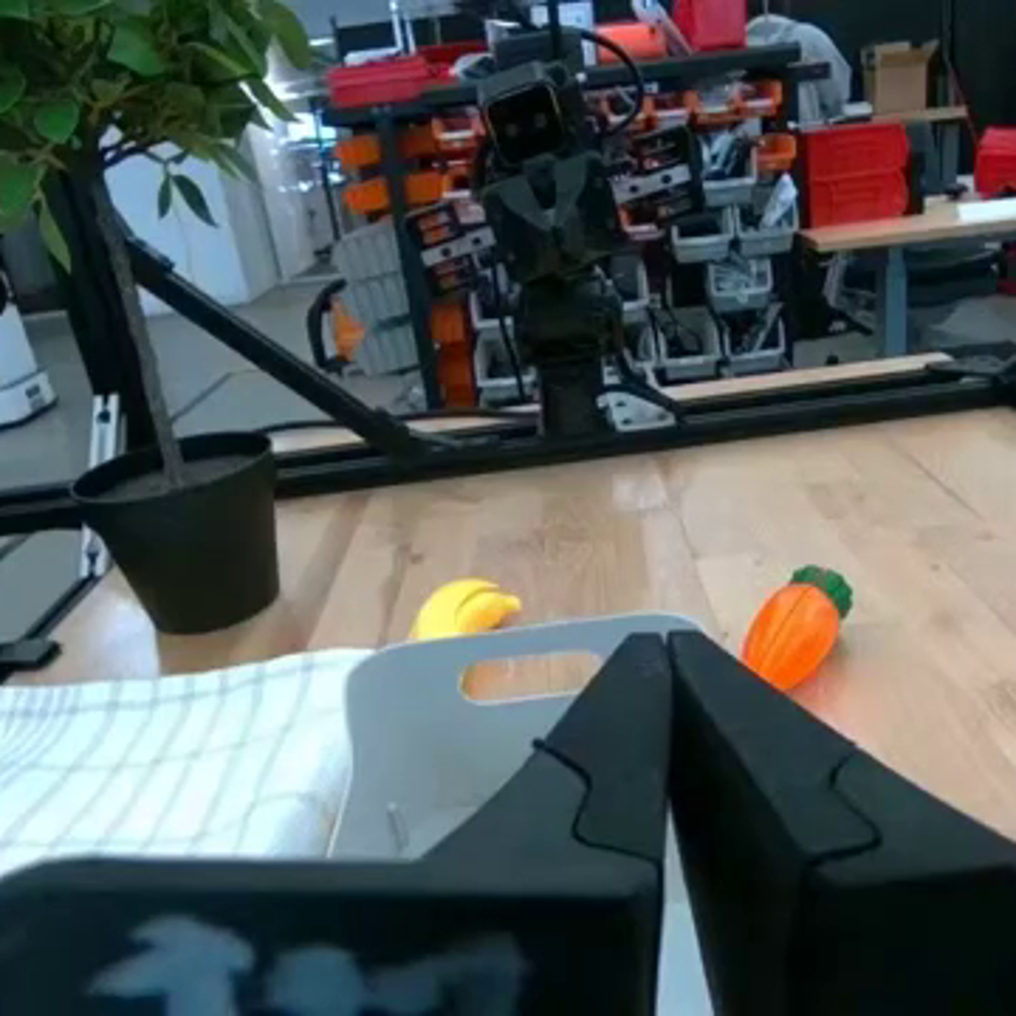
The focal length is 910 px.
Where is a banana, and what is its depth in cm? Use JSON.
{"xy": [469, 605], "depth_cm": 46.6}
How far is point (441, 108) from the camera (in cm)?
236.3
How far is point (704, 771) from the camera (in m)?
0.080
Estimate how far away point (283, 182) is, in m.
4.590
